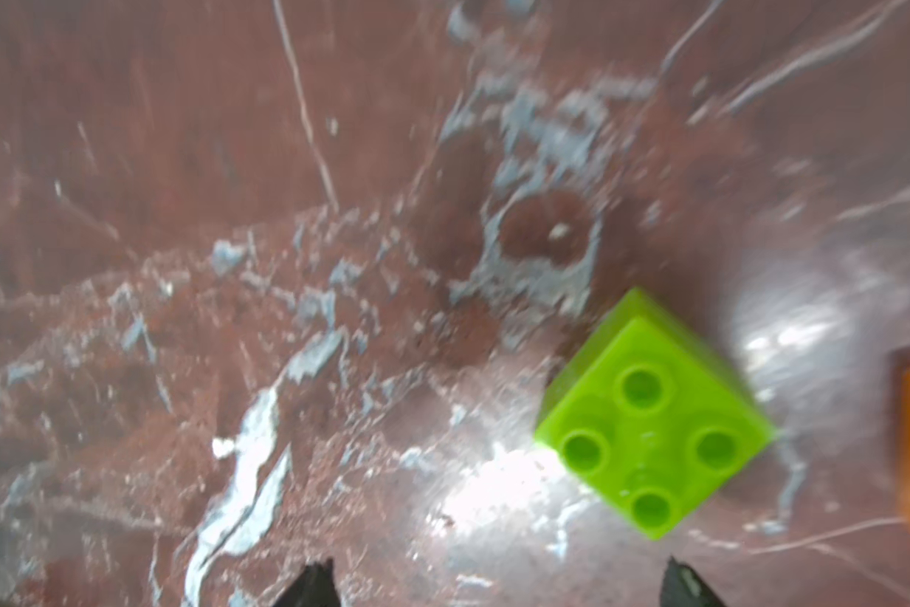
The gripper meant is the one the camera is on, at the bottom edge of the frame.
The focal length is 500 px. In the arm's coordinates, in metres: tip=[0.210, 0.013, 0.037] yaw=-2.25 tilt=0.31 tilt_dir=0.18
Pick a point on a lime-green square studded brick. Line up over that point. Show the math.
Lime-green square studded brick: pixel (650, 419)
Spot straight below the gripper: (526, 486)
Error right in the image ≈ 0.025 m
Error up in the image ≈ 0.032 m
Image right, in the arm's axes = (cos(yaw), sin(yaw)) = (cos(-2.25), sin(-2.25)) = (-0.628, -0.778)
Image up, in the arm's axes = (-sin(yaw), cos(yaw)) = (0.778, -0.628)
Move = error right × image right + error up × image up = 0.025 × (-0.628, -0.778) + 0.032 × (0.778, -0.628) = (0.009, -0.040) m
Goal = tip + move = (0.210, 0.013) + (0.009, -0.040) = (0.219, -0.027) m
Length of the move = √(0.009² + (-0.040)²) = 0.041 m
Lined up to begin with (within 0.02 m)? 0.041 ≥ 0.02, so no
